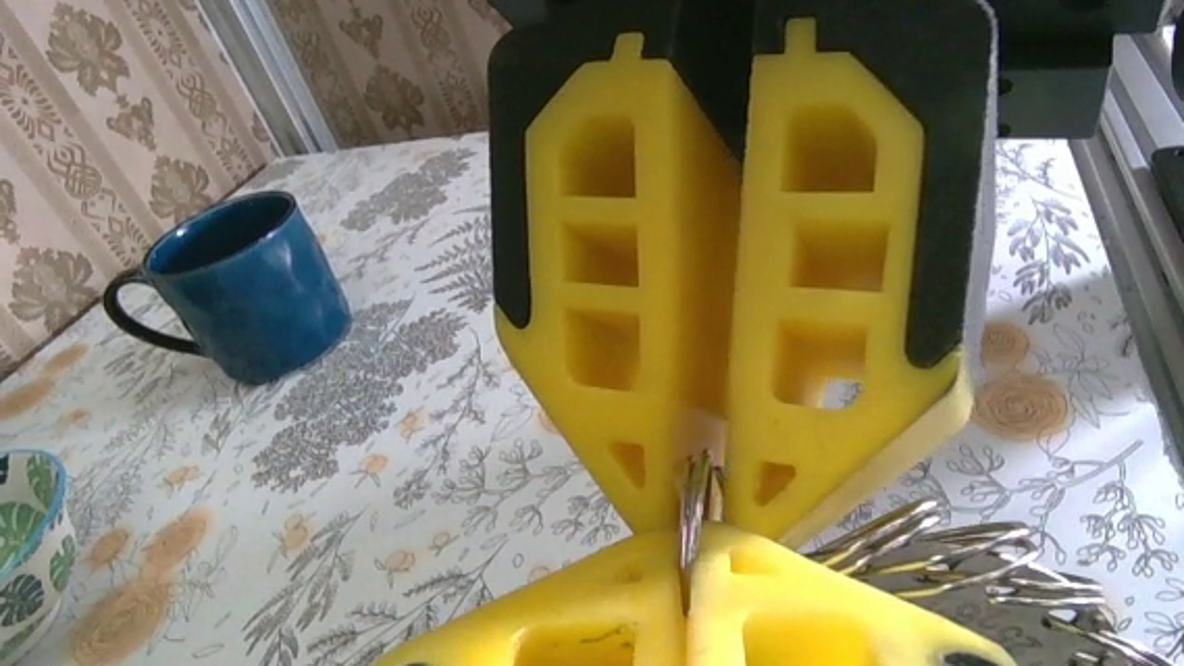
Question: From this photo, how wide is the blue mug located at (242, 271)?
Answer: Roughly 11.6 centimeters.

